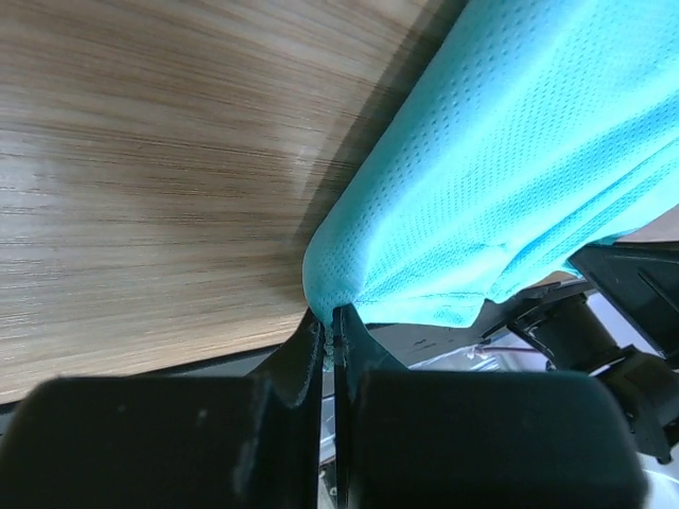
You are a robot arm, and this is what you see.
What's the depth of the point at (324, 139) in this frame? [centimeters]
7.8 cm.
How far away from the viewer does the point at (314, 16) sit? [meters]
0.056 m.
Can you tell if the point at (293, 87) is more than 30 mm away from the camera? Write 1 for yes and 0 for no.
1
